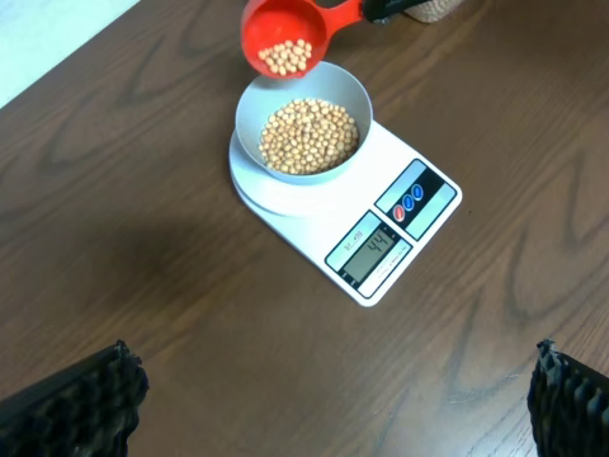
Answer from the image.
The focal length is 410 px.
Would the hand remain short of the display seen at column 377, row 246 following a 650 mm forward move along its axis? Return a boolean.
false
How far past the fingertips, in the pointing direction, is the scoop seen at column 278, row 20?
around 278 mm
Estimate the distance between the fingertips and the bowl seen at column 329, row 84.
around 346 mm
For this frame, decide whether the end effector is aligned with the scale seen at column 359, row 221 to within 40 mm. Return a boolean.
false
